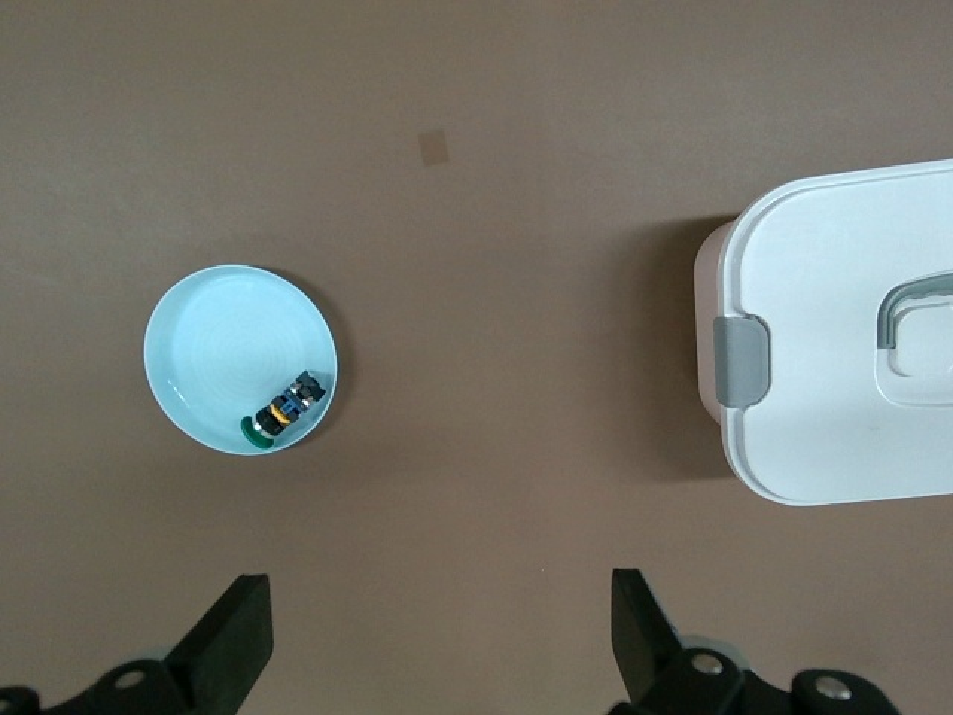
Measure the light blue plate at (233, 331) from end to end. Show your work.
Physical span ~ 18.6 cm
Endpoints: (170, 290), (310, 430)
Span in pixels = sqrt((310 - 170)**2 + (430 - 290)**2) = 198 px
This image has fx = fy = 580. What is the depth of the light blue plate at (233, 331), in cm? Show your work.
Depth = focal length * physical span / span in pixels = 580 * 18.6 / 198 = 54.5 cm
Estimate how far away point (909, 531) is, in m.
0.593
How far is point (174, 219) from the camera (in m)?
0.543
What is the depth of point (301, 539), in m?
0.604
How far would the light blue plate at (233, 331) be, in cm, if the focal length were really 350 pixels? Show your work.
Depth = focal length * physical span / span in pixels = 350 * 18.6 / 198 = 32.9 cm
